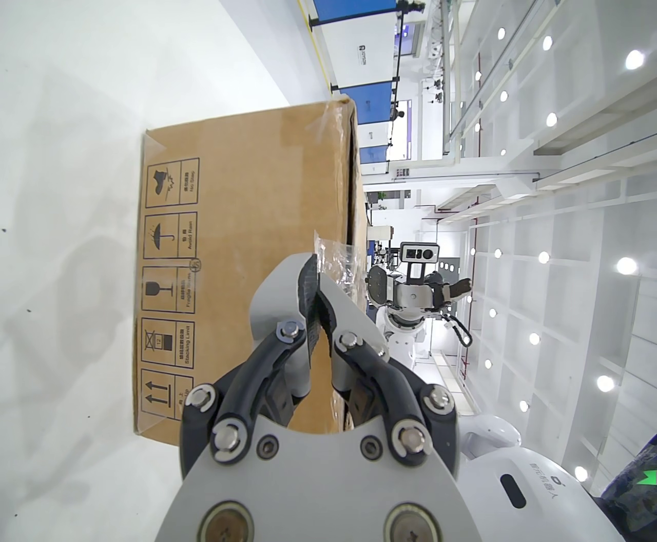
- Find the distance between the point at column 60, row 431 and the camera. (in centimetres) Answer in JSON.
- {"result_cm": 13.1}
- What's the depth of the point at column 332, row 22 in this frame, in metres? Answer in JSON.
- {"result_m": 2.877}
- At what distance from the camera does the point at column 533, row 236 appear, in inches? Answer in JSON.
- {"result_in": 182.3}
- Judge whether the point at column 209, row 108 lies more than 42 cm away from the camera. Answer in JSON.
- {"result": false}
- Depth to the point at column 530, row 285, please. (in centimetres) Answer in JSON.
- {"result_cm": 470.7}
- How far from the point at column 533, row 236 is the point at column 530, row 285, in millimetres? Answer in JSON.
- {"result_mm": 963}
